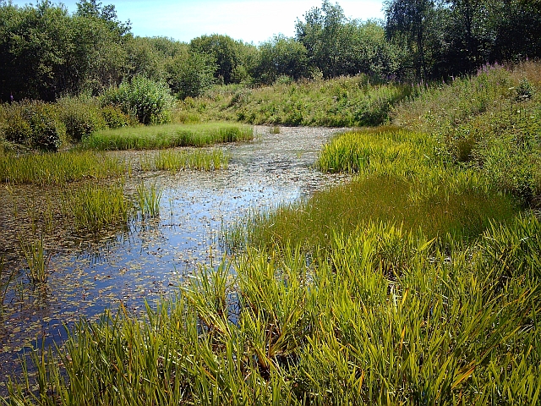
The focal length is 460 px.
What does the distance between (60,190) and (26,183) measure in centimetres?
107

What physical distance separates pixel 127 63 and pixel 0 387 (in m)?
31.8

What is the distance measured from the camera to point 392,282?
9.27 feet

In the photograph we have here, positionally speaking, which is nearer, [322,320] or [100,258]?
[322,320]

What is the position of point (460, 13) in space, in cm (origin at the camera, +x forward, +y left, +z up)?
(1792, -747, 747)

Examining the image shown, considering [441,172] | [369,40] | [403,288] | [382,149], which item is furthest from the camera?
[369,40]

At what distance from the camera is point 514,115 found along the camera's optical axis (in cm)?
647

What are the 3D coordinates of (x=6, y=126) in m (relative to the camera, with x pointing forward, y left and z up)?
(10.21, 5.92, 1.72)

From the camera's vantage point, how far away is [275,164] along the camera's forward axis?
28.3ft

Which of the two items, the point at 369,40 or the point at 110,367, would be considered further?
the point at 369,40

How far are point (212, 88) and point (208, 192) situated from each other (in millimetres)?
21567

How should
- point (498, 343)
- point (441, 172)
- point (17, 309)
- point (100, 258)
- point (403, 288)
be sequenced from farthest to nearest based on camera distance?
1. point (441, 172)
2. point (100, 258)
3. point (17, 309)
4. point (403, 288)
5. point (498, 343)

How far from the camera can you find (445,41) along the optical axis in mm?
18406

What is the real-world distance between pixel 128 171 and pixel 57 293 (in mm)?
4724

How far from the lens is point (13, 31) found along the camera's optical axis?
24.7m

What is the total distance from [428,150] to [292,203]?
115 inches

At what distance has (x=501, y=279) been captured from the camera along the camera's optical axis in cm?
284

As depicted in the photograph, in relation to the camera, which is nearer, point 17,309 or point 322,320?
point 322,320

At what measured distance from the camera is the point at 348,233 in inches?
147

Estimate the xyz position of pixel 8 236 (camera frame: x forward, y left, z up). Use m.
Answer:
(4.69, 2.70, -0.34)

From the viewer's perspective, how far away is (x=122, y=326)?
2607mm

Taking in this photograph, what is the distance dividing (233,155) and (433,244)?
689 centimetres

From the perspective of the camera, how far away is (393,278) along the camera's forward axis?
3.27 meters
